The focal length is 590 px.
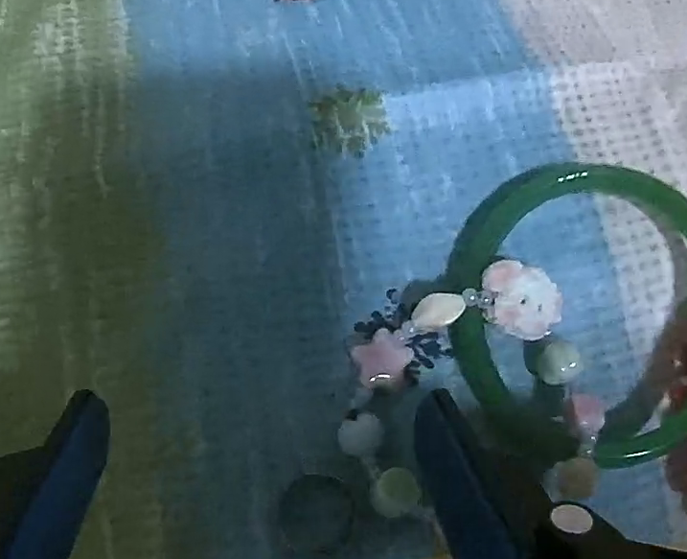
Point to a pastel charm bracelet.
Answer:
(519, 299)

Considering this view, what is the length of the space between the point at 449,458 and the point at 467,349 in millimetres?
39

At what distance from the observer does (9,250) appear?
13.6cm

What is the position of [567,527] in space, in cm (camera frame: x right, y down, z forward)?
(3.3, 3.6, 7.6)

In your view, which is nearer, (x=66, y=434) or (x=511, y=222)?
(x=66, y=434)

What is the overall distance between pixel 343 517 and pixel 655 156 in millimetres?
127

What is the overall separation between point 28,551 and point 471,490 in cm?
6.7

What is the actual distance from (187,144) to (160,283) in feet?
0.13

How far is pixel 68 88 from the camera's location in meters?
0.15

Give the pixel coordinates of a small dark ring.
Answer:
(317, 509)

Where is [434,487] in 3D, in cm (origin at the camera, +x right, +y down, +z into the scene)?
(1.7, 3.8, 10.3)

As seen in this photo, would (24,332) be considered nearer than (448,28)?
Yes

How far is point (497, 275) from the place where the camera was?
131mm

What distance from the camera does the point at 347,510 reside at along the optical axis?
122 millimetres

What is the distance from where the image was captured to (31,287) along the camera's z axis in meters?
0.13

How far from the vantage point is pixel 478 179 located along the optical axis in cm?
14.7

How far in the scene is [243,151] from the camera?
149 millimetres

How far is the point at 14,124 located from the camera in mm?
149

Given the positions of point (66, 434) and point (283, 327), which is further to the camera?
point (283, 327)
